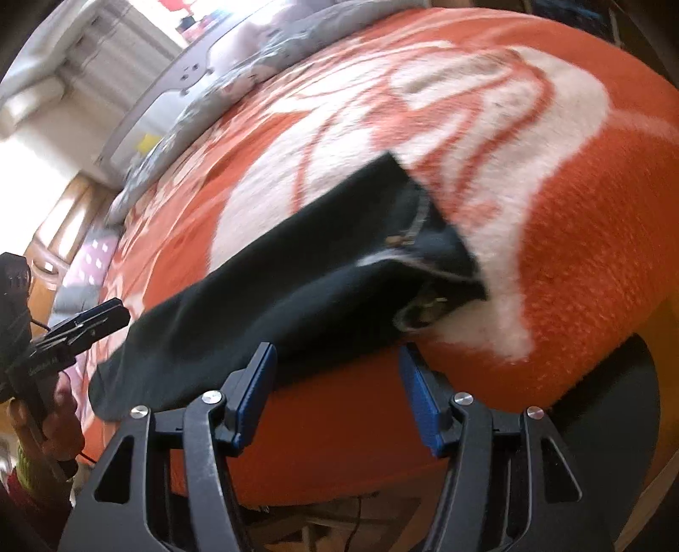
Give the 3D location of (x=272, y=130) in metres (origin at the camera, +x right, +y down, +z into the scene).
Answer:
(-0.125, -0.288, 0.429)

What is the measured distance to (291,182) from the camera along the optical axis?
28.9 centimetres

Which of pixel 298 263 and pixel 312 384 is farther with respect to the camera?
pixel 298 263

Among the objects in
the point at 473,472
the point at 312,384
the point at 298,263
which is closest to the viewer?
the point at 473,472

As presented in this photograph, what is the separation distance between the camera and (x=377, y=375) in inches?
5.48

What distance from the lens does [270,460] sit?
0.493 feet

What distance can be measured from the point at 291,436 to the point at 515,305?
6.15 inches

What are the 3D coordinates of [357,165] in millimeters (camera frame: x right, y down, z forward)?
(18, -109, 227)

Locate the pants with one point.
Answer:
[263, 289]

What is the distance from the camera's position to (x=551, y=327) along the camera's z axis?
9.9 cm

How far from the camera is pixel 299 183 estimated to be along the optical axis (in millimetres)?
276

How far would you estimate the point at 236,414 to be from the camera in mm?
69

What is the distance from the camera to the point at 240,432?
0.065m

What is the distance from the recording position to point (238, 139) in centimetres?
52.9

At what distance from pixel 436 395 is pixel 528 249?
4.05 inches

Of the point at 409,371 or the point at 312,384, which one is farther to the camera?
the point at 312,384

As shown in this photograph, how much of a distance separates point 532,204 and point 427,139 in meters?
0.111

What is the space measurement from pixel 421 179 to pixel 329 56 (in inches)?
28.43
